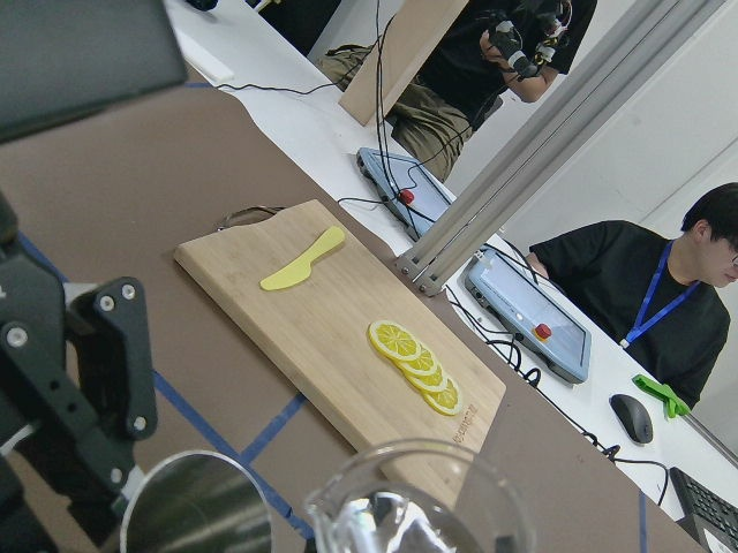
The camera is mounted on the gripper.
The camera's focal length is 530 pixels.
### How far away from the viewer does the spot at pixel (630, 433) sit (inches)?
40.4

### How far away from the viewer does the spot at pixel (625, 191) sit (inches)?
92.2

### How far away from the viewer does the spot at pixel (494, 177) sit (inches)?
24.0

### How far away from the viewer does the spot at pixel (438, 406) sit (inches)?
20.7

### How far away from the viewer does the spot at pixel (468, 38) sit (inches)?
61.0

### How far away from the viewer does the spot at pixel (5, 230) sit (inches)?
6.1

